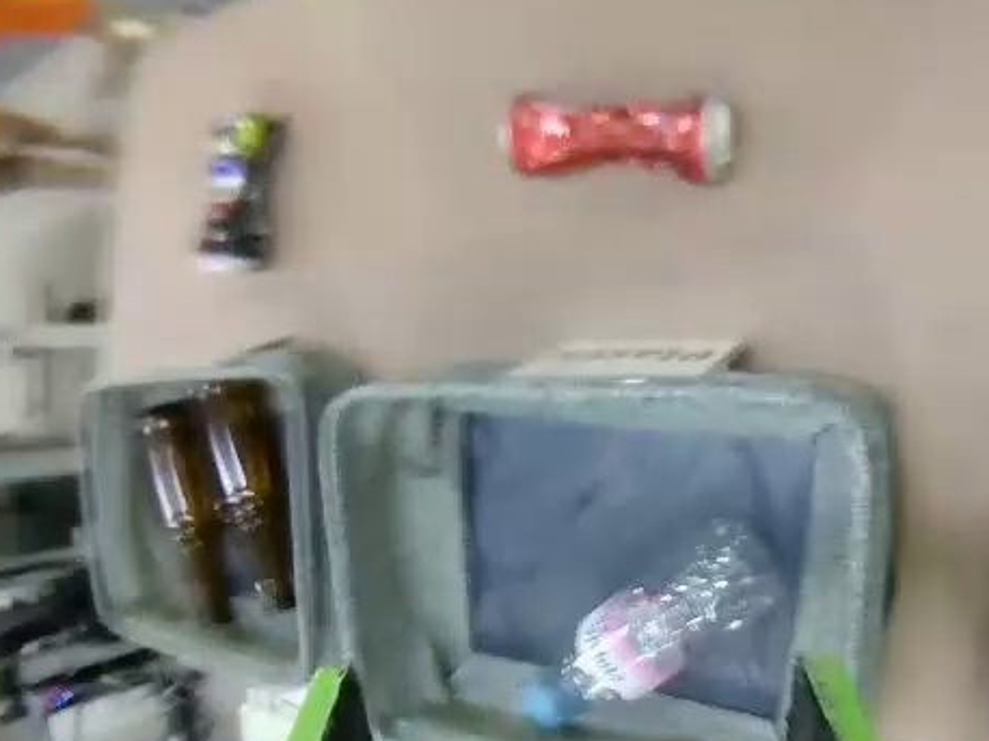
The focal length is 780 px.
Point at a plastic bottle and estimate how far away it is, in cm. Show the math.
Pixel: (646, 631)
Opposite edges: (619, 593), (677, 673)
Apparent span = sqrt((677 - 619)**2 + (673 - 593)**2) = 99 px
Actual span ~ 5.7 cm
Distance from the camera = focal length * actual span / apparent span = 780 * 5.7 / 99 = 44.9 cm
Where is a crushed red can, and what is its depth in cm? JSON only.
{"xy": [683, 135], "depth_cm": 36.6}
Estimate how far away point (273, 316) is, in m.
0.600
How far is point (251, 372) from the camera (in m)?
0.503
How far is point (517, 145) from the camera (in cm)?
41.7
